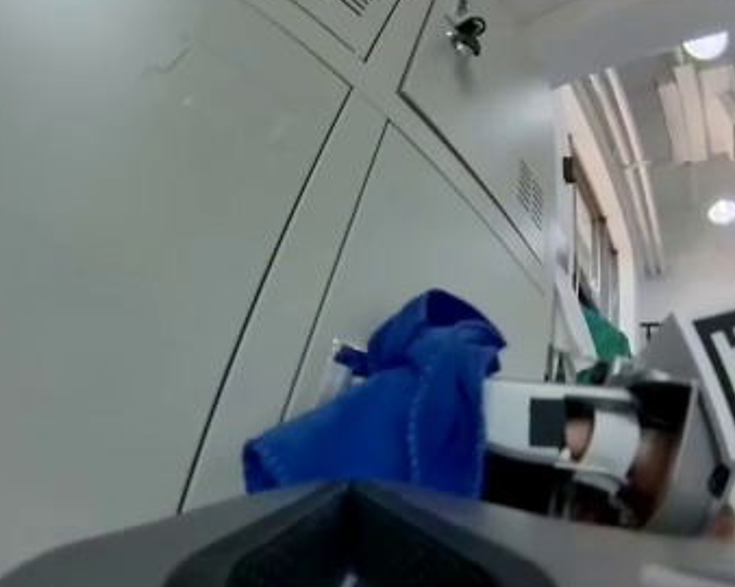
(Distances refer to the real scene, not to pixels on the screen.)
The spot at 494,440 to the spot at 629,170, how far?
about 542.3 cm
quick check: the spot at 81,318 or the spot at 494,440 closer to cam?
the spot at 81,318
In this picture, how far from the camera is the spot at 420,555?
about 6.5 cm
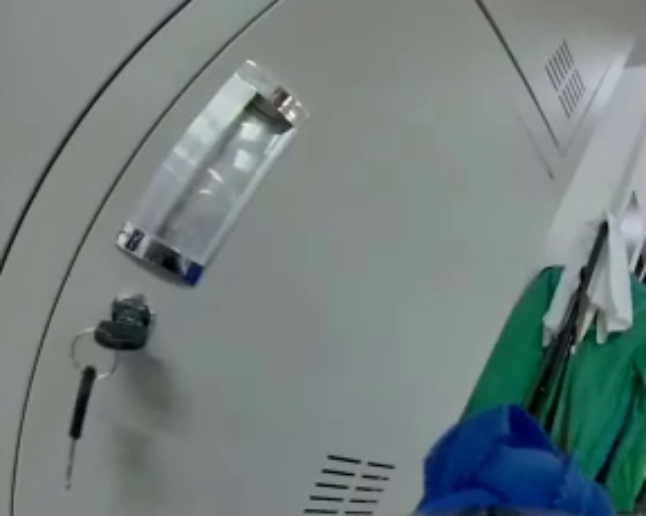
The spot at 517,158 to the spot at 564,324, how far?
about 70.5 cm
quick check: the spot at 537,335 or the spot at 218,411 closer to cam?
the spot at 218,411
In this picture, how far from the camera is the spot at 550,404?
about 64.3 cm
